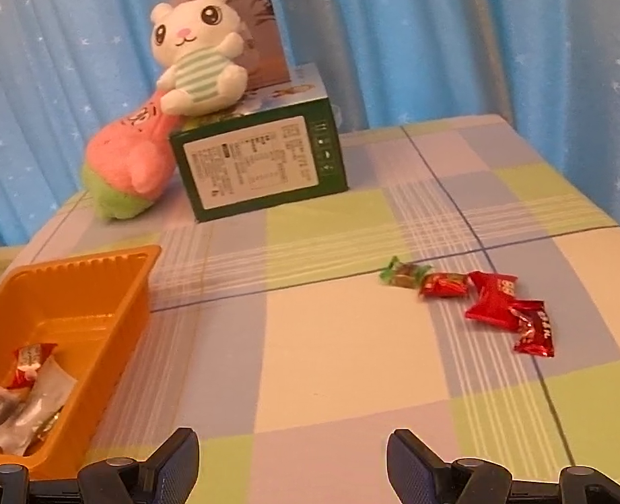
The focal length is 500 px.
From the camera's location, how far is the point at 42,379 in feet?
1.34

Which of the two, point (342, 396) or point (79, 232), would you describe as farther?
point (79, 232)

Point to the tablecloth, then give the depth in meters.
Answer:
(326, 365), 0.408 meters

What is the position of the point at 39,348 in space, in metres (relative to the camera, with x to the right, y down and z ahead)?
(-0.276, 0.092, 0.455)

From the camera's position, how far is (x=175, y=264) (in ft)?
1.94

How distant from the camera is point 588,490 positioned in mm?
73

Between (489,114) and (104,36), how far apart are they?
0.76m

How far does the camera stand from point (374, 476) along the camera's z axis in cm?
31.0

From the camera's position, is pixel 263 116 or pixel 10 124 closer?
pixel 263 116

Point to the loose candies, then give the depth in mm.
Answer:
(485, 301), 402 mm

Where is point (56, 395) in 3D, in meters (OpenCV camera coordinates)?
(-0.234, 0.127, 0.408)

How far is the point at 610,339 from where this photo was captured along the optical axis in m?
0.36

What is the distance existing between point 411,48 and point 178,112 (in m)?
0.49

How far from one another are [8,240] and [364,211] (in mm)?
1302

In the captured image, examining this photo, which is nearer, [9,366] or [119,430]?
[119,430]

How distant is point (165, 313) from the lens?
514 millimetres

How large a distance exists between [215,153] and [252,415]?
36.0 cm

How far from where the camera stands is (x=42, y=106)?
109.7 centimetres

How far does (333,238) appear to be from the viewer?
56.6 cm
